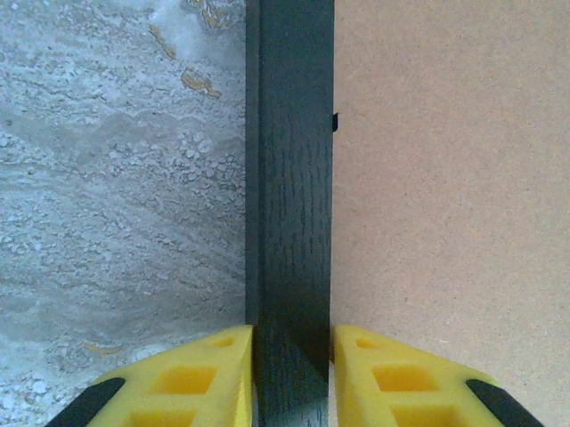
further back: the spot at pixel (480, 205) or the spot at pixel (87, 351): spot at pixel (480, 205)
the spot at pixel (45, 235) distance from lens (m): 0.092
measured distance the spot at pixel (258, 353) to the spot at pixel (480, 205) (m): 0.094
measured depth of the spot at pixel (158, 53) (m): 0.095
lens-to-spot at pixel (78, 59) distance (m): 0.091
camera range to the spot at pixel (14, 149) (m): 0.089
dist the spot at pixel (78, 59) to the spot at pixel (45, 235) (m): 0.047
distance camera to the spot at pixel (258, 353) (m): 0.087
